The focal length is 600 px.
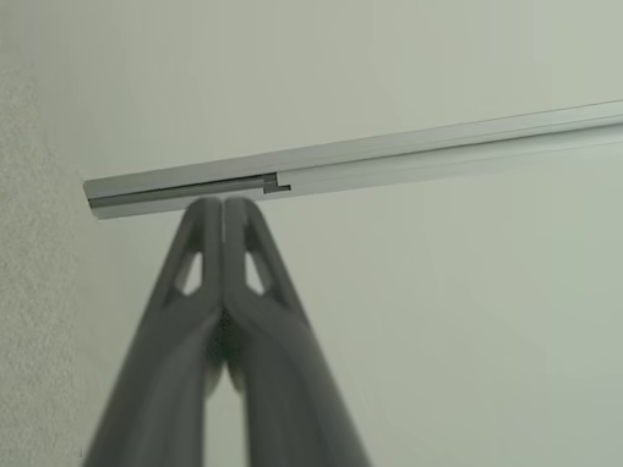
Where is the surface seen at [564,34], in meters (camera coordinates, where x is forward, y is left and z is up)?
(0.668, -0.274, 0.217)

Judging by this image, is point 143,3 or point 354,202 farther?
point 354,202

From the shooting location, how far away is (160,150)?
2.340 ft

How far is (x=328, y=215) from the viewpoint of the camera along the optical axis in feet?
2.54

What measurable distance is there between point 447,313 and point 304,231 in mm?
234

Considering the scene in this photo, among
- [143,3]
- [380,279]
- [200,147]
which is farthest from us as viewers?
[380,279]

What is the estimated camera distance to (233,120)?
698 mm

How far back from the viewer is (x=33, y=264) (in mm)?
306

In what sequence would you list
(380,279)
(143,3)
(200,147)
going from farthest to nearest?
(380,279) → (200,147) → (143,3)

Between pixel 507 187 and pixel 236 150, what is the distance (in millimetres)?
334

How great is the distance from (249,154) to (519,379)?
51.9cm

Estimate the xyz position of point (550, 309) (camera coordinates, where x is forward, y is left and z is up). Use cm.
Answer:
(86.1, -31.7, -10.1)

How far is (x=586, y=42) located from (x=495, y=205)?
21.6 centimetres

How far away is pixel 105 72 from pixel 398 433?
2.259 ft

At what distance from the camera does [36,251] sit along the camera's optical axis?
0.31m

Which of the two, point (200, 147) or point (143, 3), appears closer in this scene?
point (143, 3)

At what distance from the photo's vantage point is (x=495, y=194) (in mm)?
769

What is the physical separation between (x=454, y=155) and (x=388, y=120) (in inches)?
3.76

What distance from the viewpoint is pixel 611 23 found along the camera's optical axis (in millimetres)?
665

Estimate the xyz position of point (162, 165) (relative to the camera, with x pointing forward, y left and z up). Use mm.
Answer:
(720, 185, 83)

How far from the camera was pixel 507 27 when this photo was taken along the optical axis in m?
0.66

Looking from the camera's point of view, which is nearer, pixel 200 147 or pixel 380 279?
pixel 200 147

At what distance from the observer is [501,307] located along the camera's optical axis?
85.7cm
